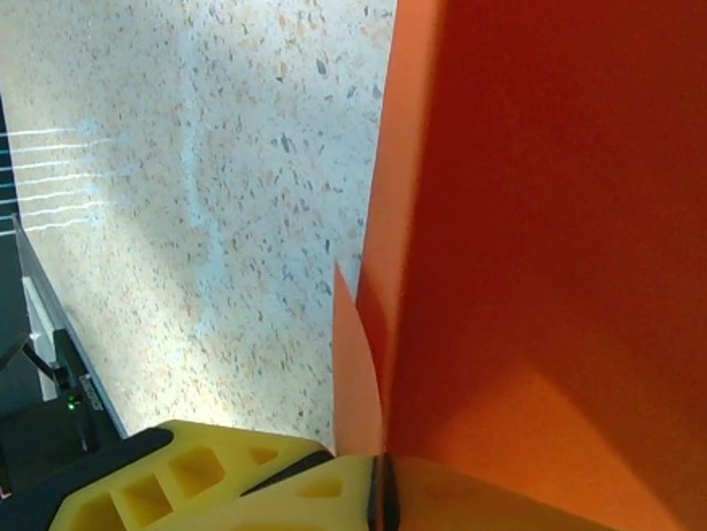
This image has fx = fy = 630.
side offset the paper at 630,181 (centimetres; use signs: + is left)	-3
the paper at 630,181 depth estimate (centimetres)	8
